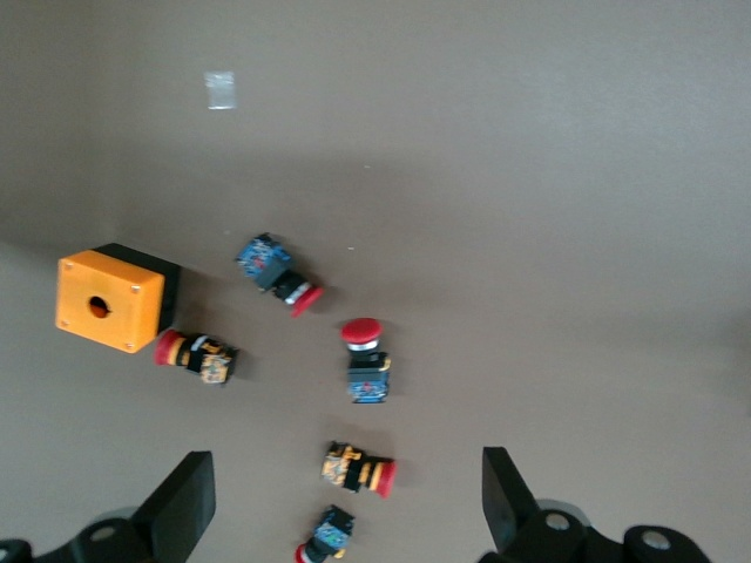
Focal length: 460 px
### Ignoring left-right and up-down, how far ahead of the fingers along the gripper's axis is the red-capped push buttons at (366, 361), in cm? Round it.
27

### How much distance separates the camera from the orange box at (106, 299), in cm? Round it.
40

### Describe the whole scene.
An orange and black box with a round hole sits on the left of a plain grey surface. Five small parts with red caps are scattered near it, some with blue bodies and some with black and yellow-orange ones. A small clear or silvery patch is near the top, and black gripper jaws show at the bottom corners.

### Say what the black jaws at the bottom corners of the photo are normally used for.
Gripping and holding objects.

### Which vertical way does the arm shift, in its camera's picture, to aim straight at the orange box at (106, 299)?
up

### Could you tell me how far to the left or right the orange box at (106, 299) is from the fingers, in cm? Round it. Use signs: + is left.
23

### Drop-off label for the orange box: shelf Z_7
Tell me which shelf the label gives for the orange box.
The label gives shelf Z_7 for the orange box.

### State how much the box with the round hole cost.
I can't tell what the box cost from a photo.

